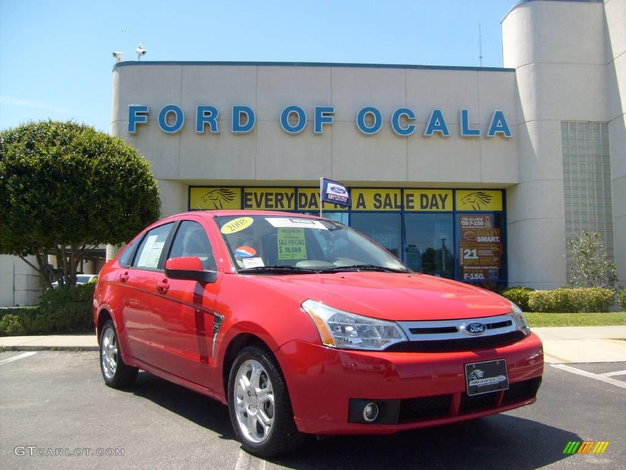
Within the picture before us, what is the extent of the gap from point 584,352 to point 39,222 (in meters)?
9.59

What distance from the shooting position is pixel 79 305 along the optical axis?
10695 mm

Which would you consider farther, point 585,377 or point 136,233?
point 136,233

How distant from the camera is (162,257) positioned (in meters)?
5.03

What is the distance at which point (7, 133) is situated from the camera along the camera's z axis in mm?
11203

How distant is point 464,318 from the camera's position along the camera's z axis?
339 centimetres

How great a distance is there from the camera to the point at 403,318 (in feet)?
10.6

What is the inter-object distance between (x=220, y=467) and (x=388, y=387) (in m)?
1.24

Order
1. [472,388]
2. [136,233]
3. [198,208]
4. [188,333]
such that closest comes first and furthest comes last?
[472,388] → [188,333] → [136,233] → [198,208]

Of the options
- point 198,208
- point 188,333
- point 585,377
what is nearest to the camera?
point 188,333

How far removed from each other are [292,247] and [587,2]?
1711 cm

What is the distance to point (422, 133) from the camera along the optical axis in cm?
1705

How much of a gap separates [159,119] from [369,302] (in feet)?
48.7

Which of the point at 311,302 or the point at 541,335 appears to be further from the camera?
the point at 541,335

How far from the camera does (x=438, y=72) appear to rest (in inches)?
680

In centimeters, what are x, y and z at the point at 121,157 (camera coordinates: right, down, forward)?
(-394, -159, 1141)

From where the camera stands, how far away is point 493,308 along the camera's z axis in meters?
3.69

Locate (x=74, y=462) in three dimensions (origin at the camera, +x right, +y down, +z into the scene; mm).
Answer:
(-1551, 1476, 3604)

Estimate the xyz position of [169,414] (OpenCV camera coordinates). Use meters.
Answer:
(-1.23, 1.54, 4.76)

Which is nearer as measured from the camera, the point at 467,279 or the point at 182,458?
the point at 182,458

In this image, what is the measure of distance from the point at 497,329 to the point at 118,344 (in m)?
3.68

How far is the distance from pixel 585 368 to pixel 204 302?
17.2 ft

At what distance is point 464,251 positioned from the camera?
58.7 ft
